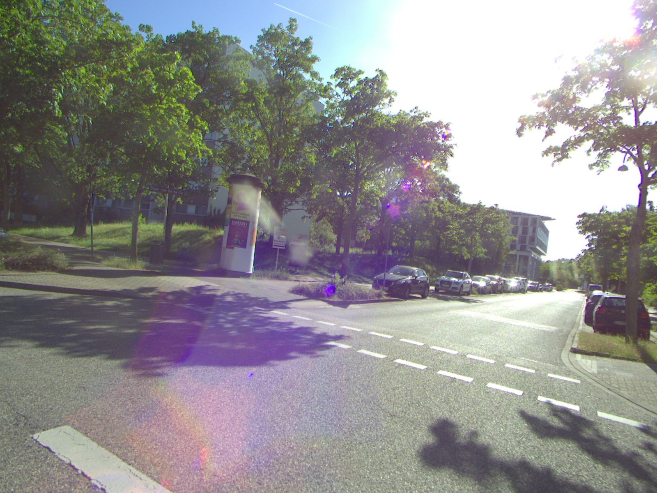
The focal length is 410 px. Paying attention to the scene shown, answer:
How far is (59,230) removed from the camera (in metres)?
32.8

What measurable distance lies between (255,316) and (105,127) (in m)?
8.56

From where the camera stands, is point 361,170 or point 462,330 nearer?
point 462,330

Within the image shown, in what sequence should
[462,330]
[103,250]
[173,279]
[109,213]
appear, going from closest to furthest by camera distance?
[462,330], [173,279], [103,250], [109,213]

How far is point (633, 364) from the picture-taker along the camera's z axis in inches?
341

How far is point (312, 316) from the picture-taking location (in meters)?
10.4

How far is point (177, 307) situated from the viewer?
30.4 feet

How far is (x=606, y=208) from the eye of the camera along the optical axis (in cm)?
2682

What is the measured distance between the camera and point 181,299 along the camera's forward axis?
10.5m

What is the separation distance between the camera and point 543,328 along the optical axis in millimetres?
14427

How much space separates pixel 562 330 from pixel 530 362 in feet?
27.1

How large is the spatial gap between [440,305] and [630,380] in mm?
12414

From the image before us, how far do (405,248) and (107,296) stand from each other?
5466 cm

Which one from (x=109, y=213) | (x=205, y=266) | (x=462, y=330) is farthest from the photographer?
(x=109, y=213)

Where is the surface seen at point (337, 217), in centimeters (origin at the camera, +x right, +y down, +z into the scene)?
(87, -245, 3624)

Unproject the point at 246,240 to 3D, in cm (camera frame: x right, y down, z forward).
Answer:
(-339, -25, 1701)

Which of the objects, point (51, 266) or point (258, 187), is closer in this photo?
point (51, 266)

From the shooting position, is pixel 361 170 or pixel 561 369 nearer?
pixel 561 369

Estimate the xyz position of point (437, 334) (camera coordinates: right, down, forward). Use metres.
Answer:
(2.72, 2.10, 9.88)

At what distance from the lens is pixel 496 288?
39.2 metres

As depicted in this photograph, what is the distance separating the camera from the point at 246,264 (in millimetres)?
17060

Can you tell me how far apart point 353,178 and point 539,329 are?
28.6 feet

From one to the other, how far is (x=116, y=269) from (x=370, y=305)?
888 cm
